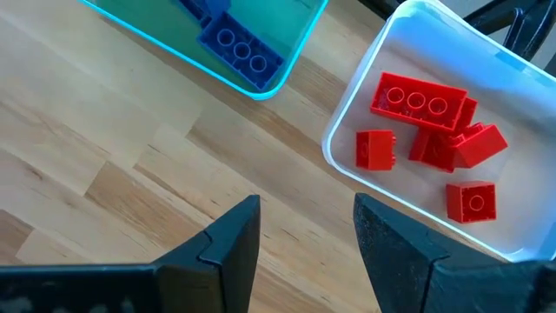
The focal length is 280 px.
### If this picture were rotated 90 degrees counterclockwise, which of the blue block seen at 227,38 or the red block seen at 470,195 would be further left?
the blue block

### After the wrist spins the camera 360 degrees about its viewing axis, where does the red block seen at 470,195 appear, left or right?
right

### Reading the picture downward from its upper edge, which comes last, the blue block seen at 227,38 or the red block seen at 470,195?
the red block

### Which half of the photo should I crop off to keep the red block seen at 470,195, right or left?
left

